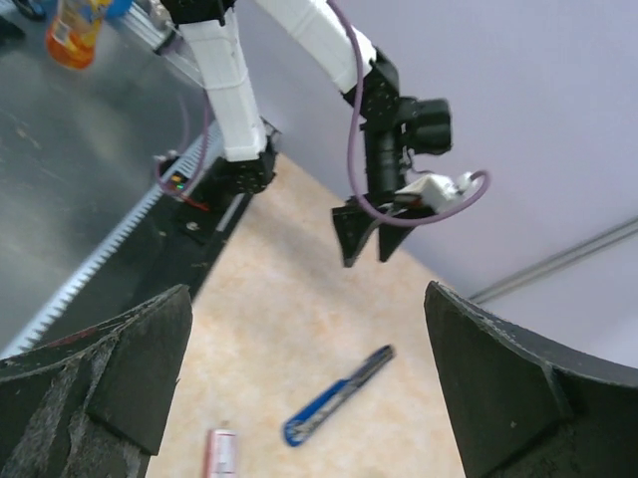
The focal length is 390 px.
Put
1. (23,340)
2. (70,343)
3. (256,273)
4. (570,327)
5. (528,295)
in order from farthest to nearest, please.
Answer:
(528,295)
(570,327)
(256,273)
(23,340)
(70,343)

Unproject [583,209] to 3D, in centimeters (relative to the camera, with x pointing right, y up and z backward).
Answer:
(60.2, 7.4, -87.9)

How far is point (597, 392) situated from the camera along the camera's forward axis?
0.06 meters

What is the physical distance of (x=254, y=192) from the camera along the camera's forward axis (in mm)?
620

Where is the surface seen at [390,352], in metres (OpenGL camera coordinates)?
(0.136, -0.209, -0.742)

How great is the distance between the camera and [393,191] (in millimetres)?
515

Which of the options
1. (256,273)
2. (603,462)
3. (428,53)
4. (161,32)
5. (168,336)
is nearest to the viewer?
(603,462)

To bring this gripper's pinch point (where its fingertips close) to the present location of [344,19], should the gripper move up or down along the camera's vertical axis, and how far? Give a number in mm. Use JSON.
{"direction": "up", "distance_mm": 274}

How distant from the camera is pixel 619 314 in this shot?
0.80 m

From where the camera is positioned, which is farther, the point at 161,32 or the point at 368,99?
the point at 161,32

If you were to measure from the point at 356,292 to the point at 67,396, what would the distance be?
752 mm

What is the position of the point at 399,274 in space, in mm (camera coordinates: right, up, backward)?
(194, -77, -943)

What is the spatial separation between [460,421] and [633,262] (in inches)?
38.15

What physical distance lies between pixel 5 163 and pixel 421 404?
0.78m

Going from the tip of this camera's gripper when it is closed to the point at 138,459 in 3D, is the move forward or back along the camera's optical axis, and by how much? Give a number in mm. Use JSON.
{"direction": "back", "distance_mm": 46}

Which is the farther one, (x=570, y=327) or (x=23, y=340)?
(x=570, y=327)

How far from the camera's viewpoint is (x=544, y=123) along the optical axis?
775mm

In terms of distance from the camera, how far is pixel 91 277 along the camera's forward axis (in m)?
0.49

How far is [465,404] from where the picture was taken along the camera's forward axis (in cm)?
11.1

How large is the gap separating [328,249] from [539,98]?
507 mm

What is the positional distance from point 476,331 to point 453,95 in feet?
2.56

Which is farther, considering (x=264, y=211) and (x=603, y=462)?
(x=264, y=211)

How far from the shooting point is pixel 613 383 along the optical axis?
0.06 metres

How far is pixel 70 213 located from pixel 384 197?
0.42 metres

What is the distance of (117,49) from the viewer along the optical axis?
0.72 metres

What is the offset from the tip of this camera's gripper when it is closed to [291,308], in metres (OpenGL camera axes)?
(-0.044, -0.095, -0.532)

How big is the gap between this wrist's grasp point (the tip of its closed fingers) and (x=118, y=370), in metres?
0.07
